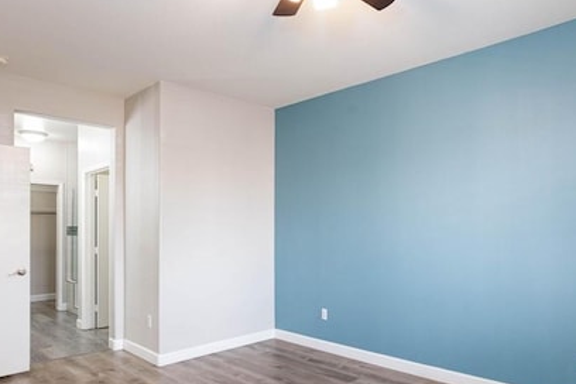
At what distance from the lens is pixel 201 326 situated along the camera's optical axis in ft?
14.4

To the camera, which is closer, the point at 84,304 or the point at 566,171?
the point at 566,171

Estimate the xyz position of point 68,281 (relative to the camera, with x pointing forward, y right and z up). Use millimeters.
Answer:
(7113, -3432, -1466)

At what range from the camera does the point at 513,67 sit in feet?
10.0

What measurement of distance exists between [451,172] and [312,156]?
1.72 metres

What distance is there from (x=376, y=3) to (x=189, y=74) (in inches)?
92.0

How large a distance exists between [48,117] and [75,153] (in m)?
3.38

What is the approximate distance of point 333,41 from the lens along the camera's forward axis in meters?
3.30

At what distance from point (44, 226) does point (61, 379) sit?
5298 millimetres

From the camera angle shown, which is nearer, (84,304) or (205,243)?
(205,243)

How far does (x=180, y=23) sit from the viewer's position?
312 centimetres

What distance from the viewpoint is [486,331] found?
3.04 metres

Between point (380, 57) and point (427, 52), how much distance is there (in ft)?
1.28

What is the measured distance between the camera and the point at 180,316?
13.9ft

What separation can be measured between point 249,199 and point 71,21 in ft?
7.81

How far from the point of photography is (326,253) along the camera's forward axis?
4460 millimetres

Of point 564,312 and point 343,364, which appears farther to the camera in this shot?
point 343,364

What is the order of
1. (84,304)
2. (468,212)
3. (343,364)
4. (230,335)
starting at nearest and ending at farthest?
(468,212) < (343,364) < (230,335) < (84,304)

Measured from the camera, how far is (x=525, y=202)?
9.54 feet

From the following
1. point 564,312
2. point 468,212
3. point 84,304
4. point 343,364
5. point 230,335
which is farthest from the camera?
point 84,304

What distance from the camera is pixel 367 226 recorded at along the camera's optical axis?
4.06 meters

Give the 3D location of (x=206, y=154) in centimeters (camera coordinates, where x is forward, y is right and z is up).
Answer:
(462, -82, 38)

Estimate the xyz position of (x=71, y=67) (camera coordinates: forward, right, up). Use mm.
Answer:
(4048, -1850, 1071)
